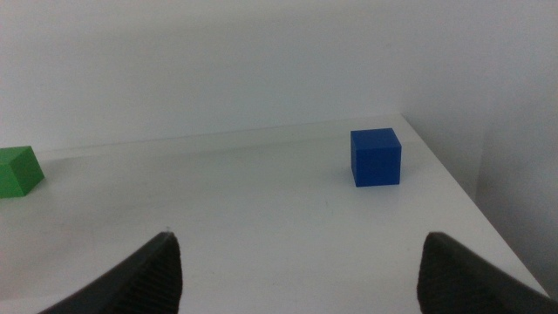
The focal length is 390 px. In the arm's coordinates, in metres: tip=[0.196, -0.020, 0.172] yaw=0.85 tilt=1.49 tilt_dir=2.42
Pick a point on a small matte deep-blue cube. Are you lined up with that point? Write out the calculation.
Small matte deep-blue cube: pixel (375, 143)
Where the gripper would land, going straight down: below the image
Error right in the image ~ 0.094 m
Error up in the image ~ 0.321 m
Image right, in the arm's axes = (cos(yaw), sin(yaw)) = (cos(0.85), sin(0.85)) = (0.660, 0.751)
Image up, in the arm's axes = (-sin(yaw), cos(yaw)) = (-0.751, 0.660)
Move = error right * image right + error up * image up = 0.094 * (0.660, 0.751) + 0.321 * (-0.751, 0.660) = (-0.179, 0.282) m
New position = tip + move = (0.196, -0.020) + (-0.179, 0.282) = (0.017, 0.262) m
Length of the move = sqrt((-0.179)**2 + 0.282**2) = 0.334 m
Lined up (within 0.02 m)? 0.334 >= 0.02, so no
